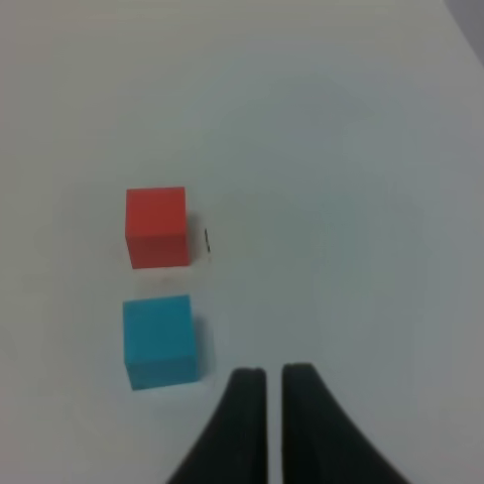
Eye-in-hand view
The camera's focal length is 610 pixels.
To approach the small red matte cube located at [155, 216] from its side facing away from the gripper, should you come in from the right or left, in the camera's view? left
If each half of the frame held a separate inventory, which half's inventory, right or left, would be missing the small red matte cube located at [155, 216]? right
